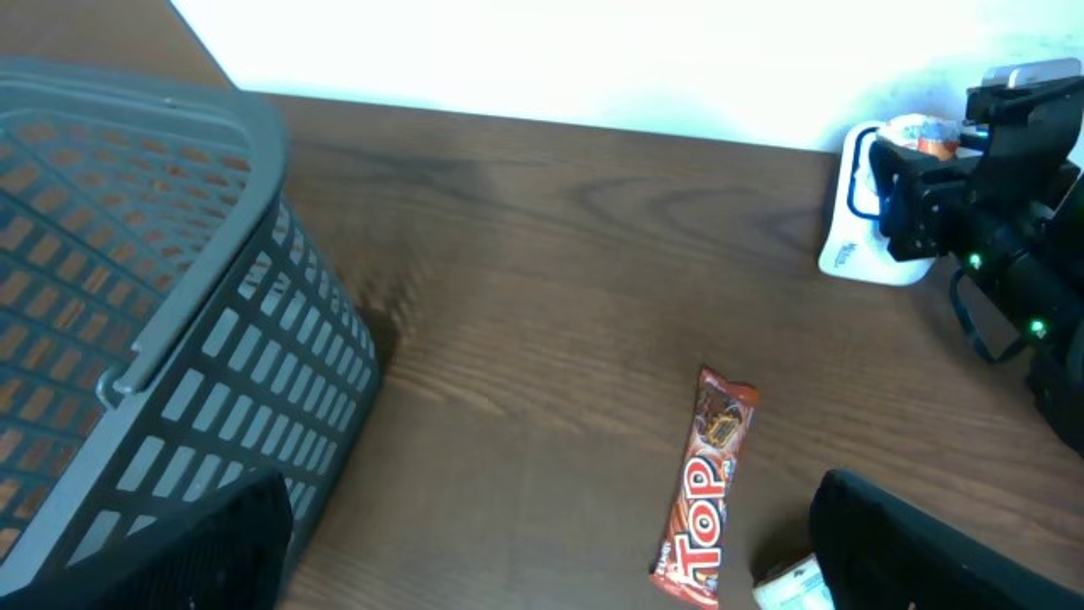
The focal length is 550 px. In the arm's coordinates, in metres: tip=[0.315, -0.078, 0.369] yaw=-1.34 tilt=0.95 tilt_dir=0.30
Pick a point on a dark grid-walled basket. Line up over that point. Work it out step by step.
Dark grid-walled basket: at (190, 375)
Going straight down, the gripper lands at: (589, 577)
Gap right in the picture ~ -0.195 m
Gap up in the picture ~ 0.084 m
Picture right, in the arm's axes = (cos(yaw), sin(yaw)) = (cos(-1.34), sin(-1.34)) = (0.229, -0.973)
Picture up, in the arm's axes = (-sin(yaw), cos(yaw)) = (0.973, 0.229)
Move = gap right * picture right + gap up * picture up = -0.195 * (0.229, -0.973) + 0.084 * (0.973, 0.229) = (0.037, 0.209) m
Goal = tip + move = (0.315, -0.078) + (0.037, 0.209) = (0.352, 0.131) m
Distance to move = sqrt(0.037**2 + 0.209**2) = 0.212 m
Lined up before the move (within 0.02 m)? 0.212 >= 0.02, so no
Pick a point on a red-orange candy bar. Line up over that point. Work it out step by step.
Red-orange candy bar: at (690, 549)
Going straight down, the gripper lands at: (589, 577)
Gap right in the picture ~ 0.077 m
Gap up in the picture ~ 0.019 m
Picture right, in the arm's axes = (cos(yaw), sin(yaw)) = (cos(-1.34), sin(-1.34)) = (0.229, -0.973)
Picture up, in the arm's axes = (-sin(yaw), cos(yaw)) = (0.973, 0.229)
Move = gap right * picture right + gap up * picture up = 0.077 * (0.229, -0.973) + 0.019 * (0.973, 0.229) = (0.036, -0.071) m
Goal = tip + move = (0.315, -0.078) + (0.036, -0.071) = (0.351, -0.149) m
Distance to move = sqrt(0.036**2 + (-0.071)**2) = 0.080 m
Lined up before the move (within 0.02 m)? 0.080 >= 0.02, so no
